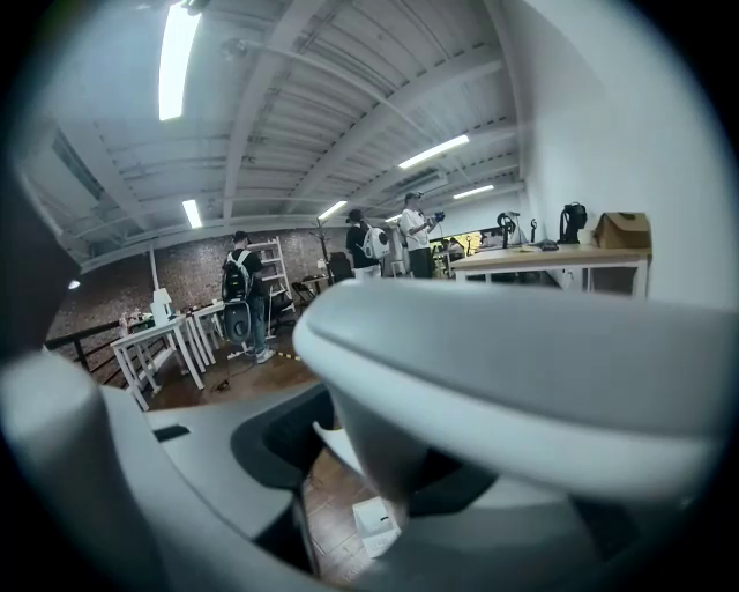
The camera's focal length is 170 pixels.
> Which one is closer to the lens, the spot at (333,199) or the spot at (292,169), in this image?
Pretty sure it's the spot at (292,169).
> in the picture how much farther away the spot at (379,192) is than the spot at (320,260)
Something like 113 centimeters.
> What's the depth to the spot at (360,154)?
It's roughly 292 centimeters from the lens.
